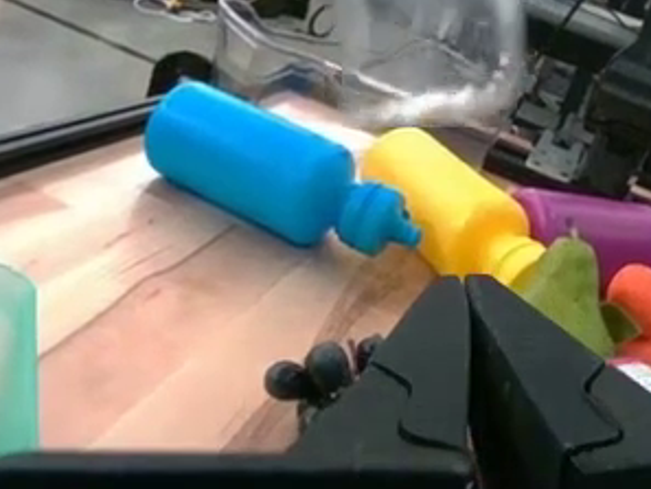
The physical width of the blue bottle at pixel [231, 152] comes out to 7.1 cm.
In this image, the depth of the blue bottle at pixel [231, 152] is roughly 47.1 cm.
Measured end to end, the blue bottle at pixel [231, 152] is approximately 19.8 cm.
The picture puts the yellow bottle at pixel [470, 218] at a depth of 46.7 cm.
